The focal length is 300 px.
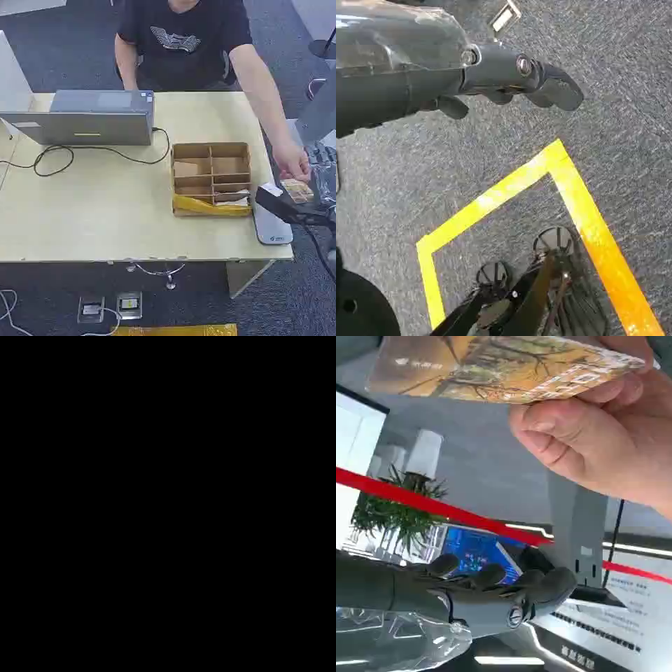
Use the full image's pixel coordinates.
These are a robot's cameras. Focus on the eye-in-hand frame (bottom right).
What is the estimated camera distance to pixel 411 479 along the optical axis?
2.718 meters

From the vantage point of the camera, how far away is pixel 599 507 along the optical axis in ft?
4.045

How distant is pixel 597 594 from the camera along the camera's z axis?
1.150 meters

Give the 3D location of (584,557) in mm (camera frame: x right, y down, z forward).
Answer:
(298, 197, 1147)

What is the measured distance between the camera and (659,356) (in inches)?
51.22

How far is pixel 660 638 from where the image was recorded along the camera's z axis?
468.9 centimetres

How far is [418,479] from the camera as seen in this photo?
2722 millimetres

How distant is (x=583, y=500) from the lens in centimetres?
118.4

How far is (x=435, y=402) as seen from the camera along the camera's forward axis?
2224 millimetres

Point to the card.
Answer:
[500, 365]
